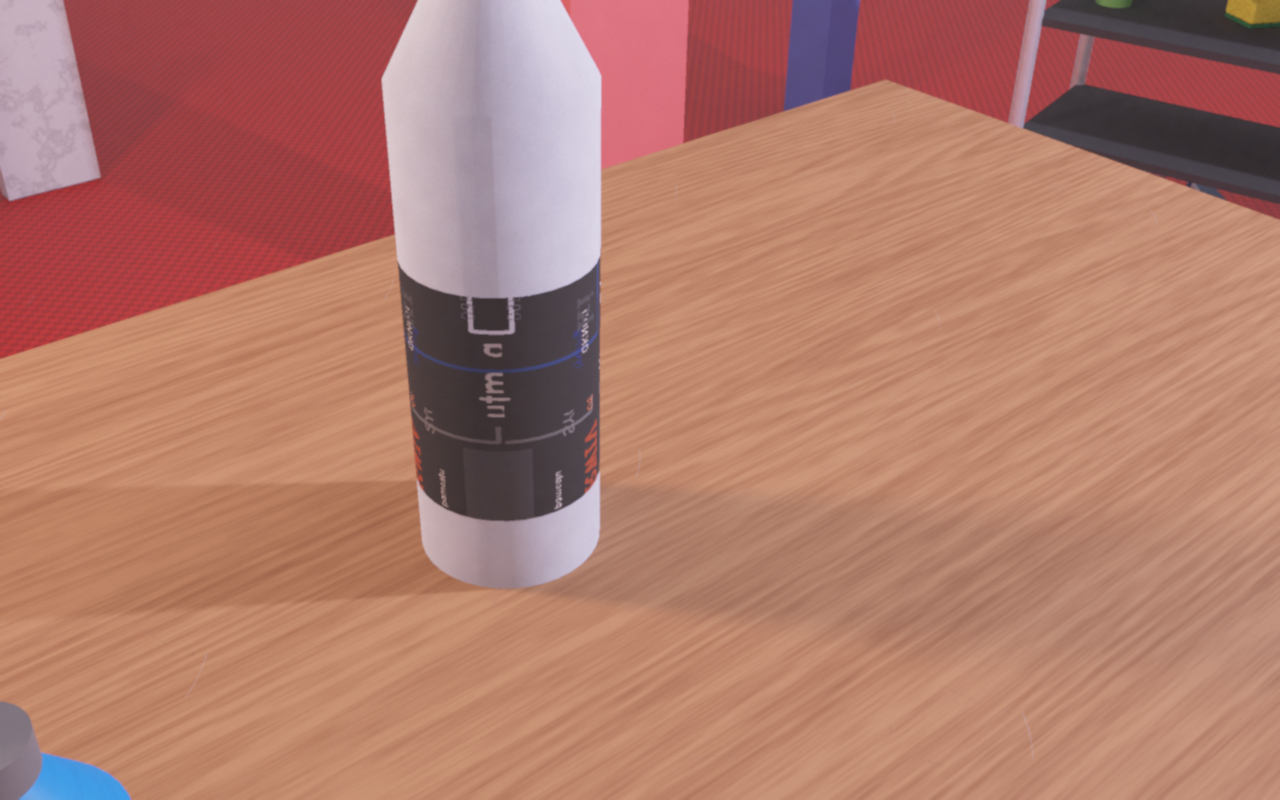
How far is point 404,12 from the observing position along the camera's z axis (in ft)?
11.500

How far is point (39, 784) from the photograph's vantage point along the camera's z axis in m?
0.370

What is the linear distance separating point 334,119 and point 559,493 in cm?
241.9

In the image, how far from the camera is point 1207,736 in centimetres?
56.4

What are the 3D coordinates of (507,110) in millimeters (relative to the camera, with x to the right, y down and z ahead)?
(-50, -109, 509)

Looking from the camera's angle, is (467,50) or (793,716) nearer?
(467,50)

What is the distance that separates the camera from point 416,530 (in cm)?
66.9

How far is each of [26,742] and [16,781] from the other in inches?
0.40

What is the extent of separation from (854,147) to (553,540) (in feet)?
1.920

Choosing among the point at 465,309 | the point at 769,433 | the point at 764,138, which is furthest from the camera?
the point at 764,138

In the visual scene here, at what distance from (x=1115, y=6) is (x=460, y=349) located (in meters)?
1.616

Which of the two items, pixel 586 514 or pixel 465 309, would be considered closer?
pixel 465 309

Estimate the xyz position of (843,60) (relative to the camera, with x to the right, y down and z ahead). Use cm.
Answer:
(42.1, -70.3, 279.0)

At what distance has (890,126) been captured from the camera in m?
1.140

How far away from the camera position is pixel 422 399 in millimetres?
595

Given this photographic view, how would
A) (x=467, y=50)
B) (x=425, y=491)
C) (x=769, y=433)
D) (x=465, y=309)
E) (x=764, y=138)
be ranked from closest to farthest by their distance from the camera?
(x=467, y=50) < (x=465, y=309) < (x=425, y=491) < (x=769, y=433) < (x=764, y=138)

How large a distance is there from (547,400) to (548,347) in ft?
0.087

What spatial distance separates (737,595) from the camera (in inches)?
24.92

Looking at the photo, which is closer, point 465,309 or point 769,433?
point 465,309

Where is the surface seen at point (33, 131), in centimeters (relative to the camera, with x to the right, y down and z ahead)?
(-110.8, -49.1, 246.3)

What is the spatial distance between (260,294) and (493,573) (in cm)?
33.4

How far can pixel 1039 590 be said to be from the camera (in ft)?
2.100

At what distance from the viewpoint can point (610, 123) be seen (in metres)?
1.895
